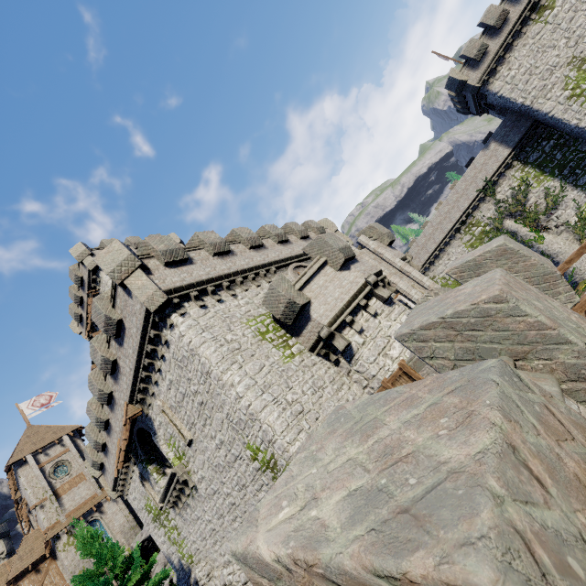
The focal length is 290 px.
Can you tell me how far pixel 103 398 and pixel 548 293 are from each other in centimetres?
2102

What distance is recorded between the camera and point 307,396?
470 inches

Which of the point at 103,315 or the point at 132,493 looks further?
the point at 132,493

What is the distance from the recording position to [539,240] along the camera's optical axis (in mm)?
31359

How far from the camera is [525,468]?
1.10 metres

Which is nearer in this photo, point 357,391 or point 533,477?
point 533,477

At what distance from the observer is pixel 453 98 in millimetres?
33156

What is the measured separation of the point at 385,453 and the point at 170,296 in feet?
41.7

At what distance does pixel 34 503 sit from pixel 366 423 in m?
43.9

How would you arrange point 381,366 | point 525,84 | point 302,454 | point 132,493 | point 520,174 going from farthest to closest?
point 520,174, point 525,84, point 132,493, point 381,366, point 302,454

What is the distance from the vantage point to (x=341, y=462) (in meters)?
1.64

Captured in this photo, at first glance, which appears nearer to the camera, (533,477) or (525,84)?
(533,477)

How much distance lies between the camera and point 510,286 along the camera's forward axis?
3.46 m

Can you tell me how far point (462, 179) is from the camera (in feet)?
112

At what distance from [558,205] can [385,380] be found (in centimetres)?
3348

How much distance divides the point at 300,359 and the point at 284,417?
10.4 ft

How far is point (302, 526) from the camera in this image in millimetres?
1323

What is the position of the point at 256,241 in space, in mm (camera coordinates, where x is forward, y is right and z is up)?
(19359, -2390, 3418)

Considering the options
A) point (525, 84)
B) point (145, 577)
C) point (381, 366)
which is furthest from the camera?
point (525, 84)

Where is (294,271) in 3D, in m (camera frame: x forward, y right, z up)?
(20.02, 0.09, 1.47)

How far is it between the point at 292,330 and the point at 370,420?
12566 mm

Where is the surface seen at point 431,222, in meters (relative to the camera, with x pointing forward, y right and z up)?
(37.12, 17.58, 8.88)

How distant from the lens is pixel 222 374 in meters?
11.5
